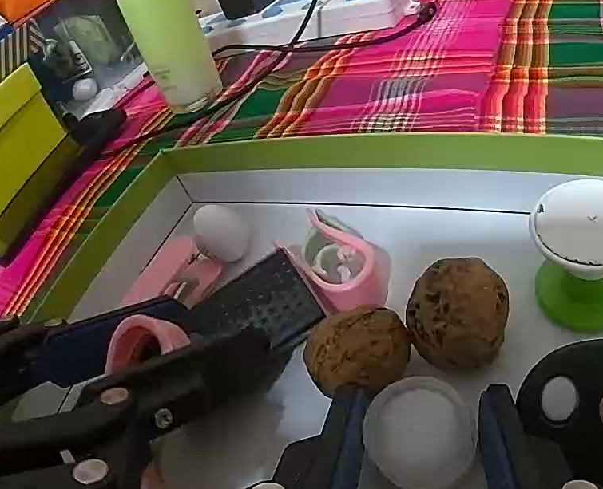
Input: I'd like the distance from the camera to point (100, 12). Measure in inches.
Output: Maybe 20.0 in.
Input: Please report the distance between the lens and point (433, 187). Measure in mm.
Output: The camera is 172 mm from point (433, 187).
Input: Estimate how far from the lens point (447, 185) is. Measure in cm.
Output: The camera is 16.8 cm from point (447, 185).
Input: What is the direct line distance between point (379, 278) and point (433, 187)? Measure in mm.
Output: Roughly 42 mm in a straight line.
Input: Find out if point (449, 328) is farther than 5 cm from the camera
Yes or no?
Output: Yes
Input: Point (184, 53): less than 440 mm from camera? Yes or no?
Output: Yes
